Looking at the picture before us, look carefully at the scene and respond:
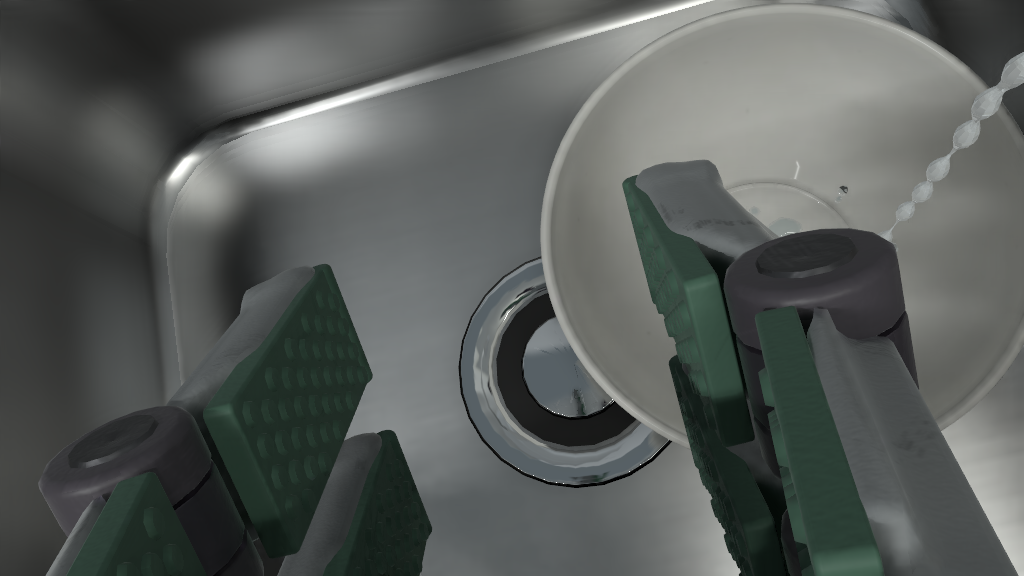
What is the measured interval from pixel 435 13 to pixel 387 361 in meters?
0.14

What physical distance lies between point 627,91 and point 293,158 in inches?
6.17

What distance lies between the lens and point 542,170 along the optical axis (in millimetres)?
367

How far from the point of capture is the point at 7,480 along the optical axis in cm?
27.9

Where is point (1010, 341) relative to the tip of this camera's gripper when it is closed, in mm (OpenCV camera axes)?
(141, -3, 130)

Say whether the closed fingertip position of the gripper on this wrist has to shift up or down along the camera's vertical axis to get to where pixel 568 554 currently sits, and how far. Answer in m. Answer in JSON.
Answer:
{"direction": "down", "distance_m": 0.079}

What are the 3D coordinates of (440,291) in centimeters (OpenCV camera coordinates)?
(-2.9, 0.1, 36.3)

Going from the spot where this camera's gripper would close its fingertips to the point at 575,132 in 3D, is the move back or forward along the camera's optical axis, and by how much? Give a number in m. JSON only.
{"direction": "forward", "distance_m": 0.167}

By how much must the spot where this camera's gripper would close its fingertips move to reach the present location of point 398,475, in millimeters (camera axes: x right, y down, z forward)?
(-19, 11, 16)

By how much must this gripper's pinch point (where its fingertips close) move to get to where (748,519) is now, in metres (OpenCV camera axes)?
(0.025, 0.007, -0.027)

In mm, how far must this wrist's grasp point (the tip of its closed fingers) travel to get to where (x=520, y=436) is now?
218

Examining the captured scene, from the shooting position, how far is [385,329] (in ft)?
1.19

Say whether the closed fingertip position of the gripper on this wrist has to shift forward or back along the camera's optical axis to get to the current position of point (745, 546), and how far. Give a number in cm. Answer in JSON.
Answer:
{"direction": "back", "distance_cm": 2.5}

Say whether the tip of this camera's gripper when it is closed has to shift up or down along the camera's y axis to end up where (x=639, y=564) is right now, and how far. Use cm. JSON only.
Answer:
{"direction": "down", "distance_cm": 8.1}

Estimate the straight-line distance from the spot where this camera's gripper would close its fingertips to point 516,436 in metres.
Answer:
0.22

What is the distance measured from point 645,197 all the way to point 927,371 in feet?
0.68

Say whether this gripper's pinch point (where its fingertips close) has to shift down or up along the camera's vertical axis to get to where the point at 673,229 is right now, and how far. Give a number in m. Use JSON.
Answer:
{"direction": "up", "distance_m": 0.025}

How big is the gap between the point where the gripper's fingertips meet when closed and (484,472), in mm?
221

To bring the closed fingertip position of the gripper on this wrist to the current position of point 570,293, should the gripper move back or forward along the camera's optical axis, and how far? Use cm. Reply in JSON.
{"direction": "forward", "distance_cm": 16.9}

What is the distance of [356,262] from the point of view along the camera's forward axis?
372 mm
